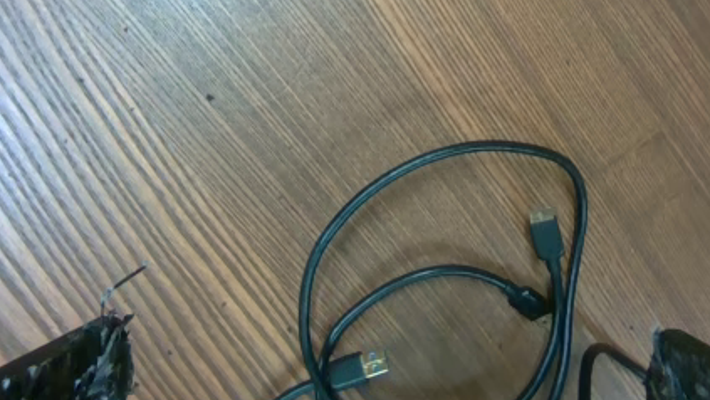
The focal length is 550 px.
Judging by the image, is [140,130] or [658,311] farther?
[658,311]

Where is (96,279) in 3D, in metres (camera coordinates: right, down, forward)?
(-0.127, 0.039, 0.281)

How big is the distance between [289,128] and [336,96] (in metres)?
0.03

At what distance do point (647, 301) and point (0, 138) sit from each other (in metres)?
0.35

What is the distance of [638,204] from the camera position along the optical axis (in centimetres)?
29.8

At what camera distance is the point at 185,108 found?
273 millimetres

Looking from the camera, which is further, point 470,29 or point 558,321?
point 558,321

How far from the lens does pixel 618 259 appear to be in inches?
11.87

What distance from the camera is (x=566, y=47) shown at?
11.16 inches

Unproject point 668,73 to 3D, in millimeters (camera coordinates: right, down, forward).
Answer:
(178, -71, 290)

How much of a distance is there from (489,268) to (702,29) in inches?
7.19

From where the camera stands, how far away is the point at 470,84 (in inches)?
11.11

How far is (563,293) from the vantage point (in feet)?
0.99

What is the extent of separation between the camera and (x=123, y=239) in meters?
0.28

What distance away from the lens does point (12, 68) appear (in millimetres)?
265

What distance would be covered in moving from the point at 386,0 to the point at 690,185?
203 millimetres

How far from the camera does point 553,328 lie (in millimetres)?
302

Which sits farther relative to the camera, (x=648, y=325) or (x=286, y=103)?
(x=648, y=325)

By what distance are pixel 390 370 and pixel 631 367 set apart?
14.2 cm

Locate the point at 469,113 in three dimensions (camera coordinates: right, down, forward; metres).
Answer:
(0.061, -0.046, 0.284)

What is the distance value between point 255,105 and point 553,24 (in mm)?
164
